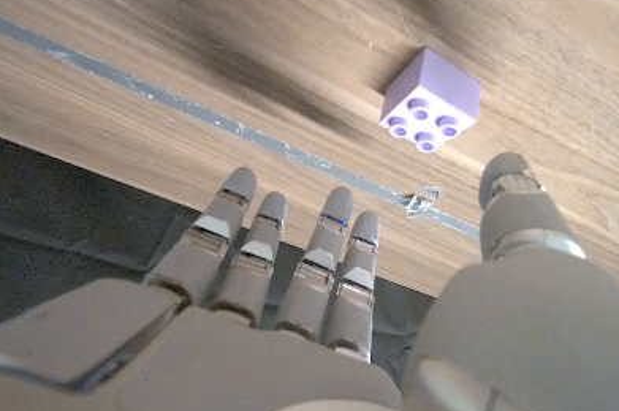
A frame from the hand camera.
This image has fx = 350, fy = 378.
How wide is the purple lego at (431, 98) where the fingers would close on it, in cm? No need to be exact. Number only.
4
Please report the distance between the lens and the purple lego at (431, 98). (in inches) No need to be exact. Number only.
6
